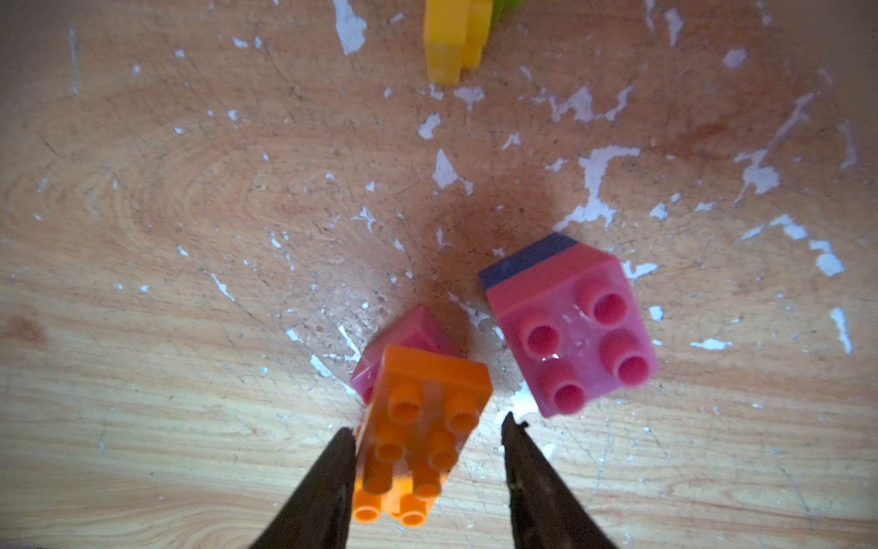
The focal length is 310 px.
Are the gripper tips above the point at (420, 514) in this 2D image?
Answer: Yes.
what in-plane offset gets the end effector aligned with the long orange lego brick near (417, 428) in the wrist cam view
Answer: 0.2 inches to the left / 0.5 inches up.
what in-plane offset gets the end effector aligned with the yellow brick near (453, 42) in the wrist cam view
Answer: 0.2 inches to the right / 3.9 inches up.
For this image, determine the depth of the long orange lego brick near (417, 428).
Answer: About 3.3 inches.
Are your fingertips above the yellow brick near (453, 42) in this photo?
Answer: No.
